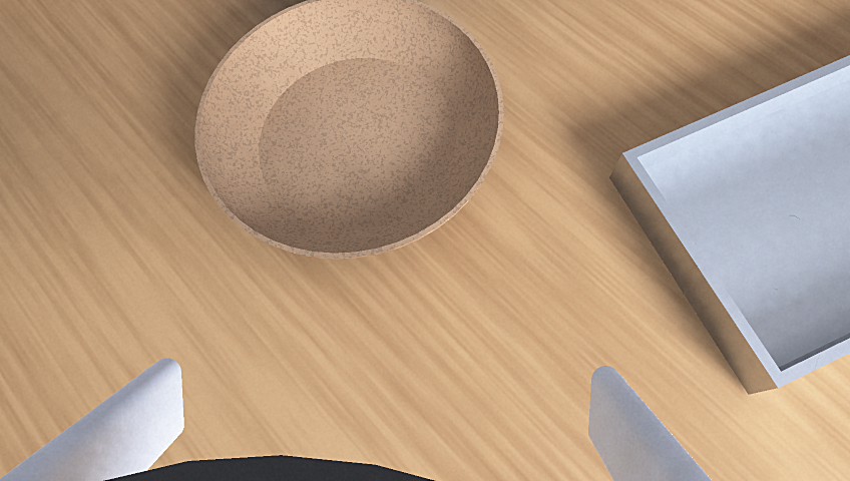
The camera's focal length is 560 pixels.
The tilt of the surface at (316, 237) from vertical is 49 degrees.
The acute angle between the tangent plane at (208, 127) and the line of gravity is 25 degrees.
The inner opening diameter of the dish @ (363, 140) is 4.7 inches.
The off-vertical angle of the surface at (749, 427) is 90 degrees.
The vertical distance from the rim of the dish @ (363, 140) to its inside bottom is 0.8 inches.
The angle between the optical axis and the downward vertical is 21 degrees.
